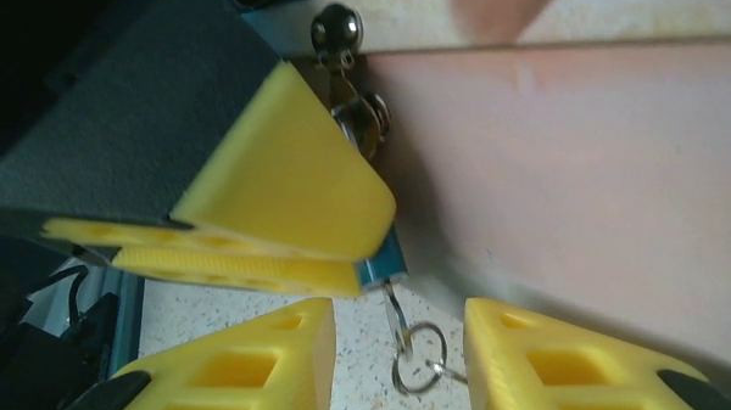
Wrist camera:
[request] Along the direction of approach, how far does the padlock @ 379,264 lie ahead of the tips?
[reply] approx. 10 mm
